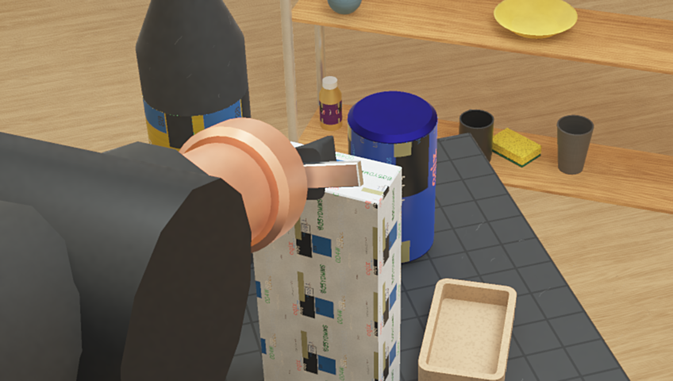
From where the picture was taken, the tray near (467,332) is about 848 millimeters away.
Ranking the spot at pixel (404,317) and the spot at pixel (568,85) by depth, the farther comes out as the spot at pixel (568,85).
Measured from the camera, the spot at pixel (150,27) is 797 millimeters away.
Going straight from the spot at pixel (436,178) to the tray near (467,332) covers 189 millimeters.
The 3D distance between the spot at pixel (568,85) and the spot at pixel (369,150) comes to 1803 millimeters.
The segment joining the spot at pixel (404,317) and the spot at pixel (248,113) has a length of 188 millimeters.
